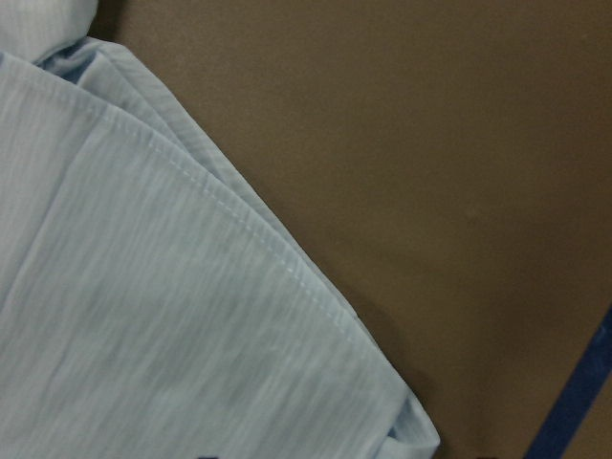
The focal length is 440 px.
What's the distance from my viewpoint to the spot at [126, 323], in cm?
It's about 17.2 cm away.
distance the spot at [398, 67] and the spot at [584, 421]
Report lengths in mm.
Around 141 mm.
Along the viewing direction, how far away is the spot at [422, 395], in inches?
About 6.2 in from the camera.
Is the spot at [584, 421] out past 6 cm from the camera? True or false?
True.
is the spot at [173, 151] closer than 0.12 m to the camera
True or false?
False.
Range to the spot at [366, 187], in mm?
It's about 167 mm away.
